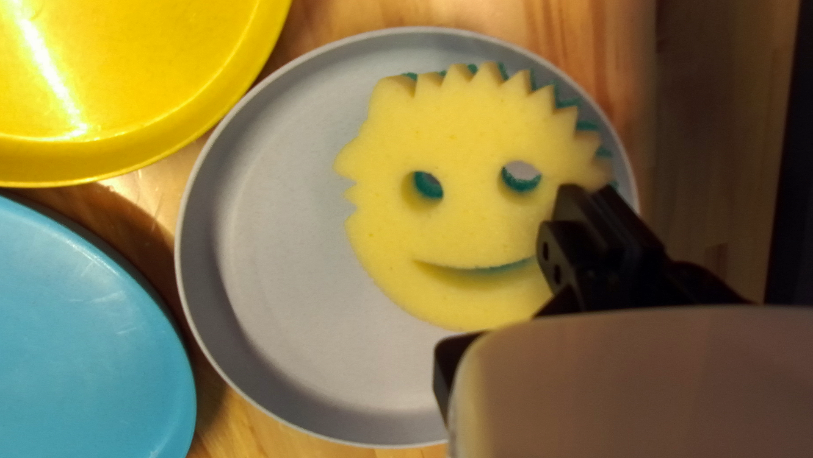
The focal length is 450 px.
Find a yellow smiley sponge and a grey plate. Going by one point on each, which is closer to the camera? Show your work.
Yellow smiley sponge: pixel (461, 126), depth ≈ 14.6 cm
Grey plate: pixel (311, 344), depth ≈ 27.7 cm
Depths: 14.6 < 27.7
Answer: yellow smiley sponge
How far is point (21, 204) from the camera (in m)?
0.20
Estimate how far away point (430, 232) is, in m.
0.16
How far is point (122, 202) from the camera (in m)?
0.23
